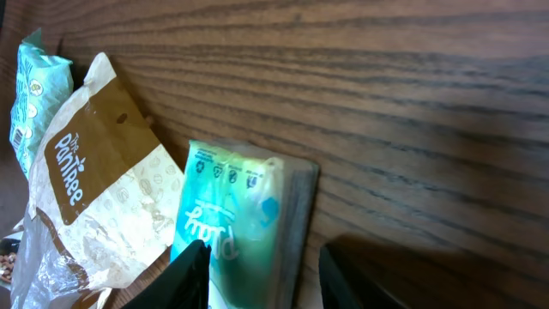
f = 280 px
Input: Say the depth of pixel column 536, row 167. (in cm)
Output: 8cm
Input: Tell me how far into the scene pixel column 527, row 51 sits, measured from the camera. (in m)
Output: 0.08m
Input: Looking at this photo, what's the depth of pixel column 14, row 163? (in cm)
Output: 32cm
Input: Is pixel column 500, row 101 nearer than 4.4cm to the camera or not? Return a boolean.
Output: False
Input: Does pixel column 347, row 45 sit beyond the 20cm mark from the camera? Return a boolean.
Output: False
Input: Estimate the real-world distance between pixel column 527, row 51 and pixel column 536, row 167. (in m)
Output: 0.03m
